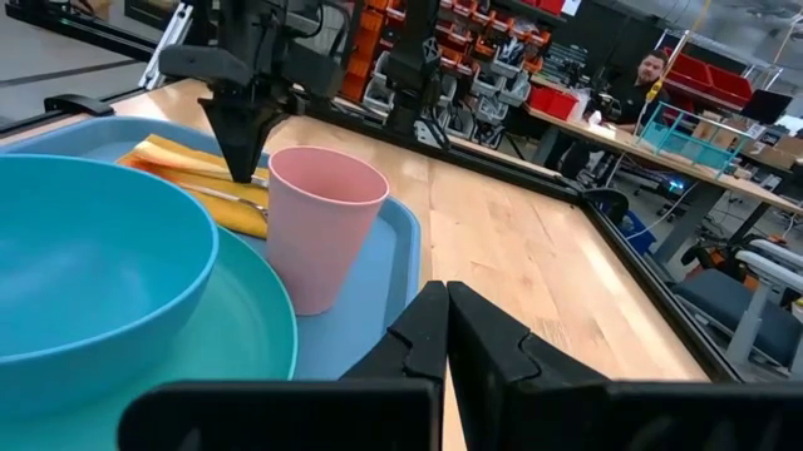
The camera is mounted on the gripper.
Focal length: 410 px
the cup at (330, 181) aperture needed	0.067 m
lens-to-bowl at (109, 236) distance	0.259 m
far object the yellow napkin at (239, 217) vs the cup at (330, 181)	the yellow napkin
3D dist the bowl at (109, 236) to the yellow napkin at (239, 217)	0.107 m
dist the cup at (330, 181) to the fork at (213, 193)	0.139 m
the cup at (330, 181) estimated length	0.097 m
